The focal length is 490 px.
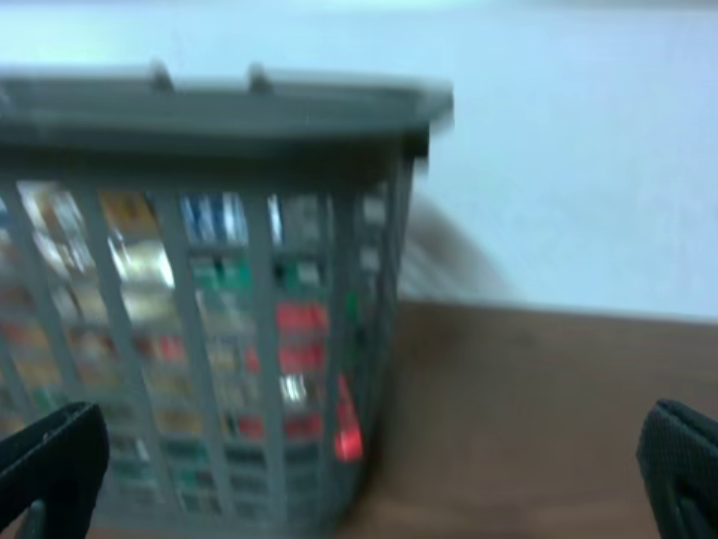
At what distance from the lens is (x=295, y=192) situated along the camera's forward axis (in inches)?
7.18

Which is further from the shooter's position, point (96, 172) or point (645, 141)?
point (645, 141)

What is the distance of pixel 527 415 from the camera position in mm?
437

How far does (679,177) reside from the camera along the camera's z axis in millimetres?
532

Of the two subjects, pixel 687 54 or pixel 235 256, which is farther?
pixel 687 54

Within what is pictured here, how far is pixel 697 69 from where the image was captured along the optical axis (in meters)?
0.487

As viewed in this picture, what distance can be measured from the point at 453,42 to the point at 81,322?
457 mm

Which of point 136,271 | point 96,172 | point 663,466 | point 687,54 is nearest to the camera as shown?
point 663,466

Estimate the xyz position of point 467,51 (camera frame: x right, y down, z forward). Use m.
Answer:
(0.118, -0.236, 0.518)

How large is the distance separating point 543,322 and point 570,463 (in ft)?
0.787

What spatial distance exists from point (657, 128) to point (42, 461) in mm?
608

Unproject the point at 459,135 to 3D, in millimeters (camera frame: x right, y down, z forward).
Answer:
(117, -155, 556)

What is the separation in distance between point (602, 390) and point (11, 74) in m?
0.785

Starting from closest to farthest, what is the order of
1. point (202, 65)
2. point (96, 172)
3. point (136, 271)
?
point (96, 172) → point (136, 271) → point (202, 65)

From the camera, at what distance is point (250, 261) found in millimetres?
199

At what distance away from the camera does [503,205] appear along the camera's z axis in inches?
22.92

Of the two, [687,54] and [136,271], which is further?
[687,54]

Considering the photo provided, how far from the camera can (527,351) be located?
535mm

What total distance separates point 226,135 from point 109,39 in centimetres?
53.6

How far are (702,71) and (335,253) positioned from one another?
0.507 metres

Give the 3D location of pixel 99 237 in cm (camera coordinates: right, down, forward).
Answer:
(-10.7, -1.3, 20.4)

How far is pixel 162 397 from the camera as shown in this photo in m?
0.245

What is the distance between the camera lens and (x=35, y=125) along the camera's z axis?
0.576 feet
